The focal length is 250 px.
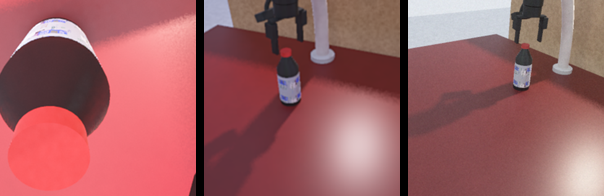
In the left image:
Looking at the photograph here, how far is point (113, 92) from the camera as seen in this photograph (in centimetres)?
27.9

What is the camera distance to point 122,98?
28.3cm

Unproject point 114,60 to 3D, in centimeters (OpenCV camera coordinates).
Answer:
(1.6, -3.9, 26.4)

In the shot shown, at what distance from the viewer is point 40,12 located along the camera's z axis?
23.4 centimetres

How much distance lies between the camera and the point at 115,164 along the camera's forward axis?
0.319 meters

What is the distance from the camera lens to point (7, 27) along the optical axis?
0.235m

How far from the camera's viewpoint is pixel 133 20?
250 millimetres

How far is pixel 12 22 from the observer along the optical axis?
0.234m

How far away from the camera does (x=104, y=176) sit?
1.064ft

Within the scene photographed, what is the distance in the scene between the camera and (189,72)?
281 millimetres
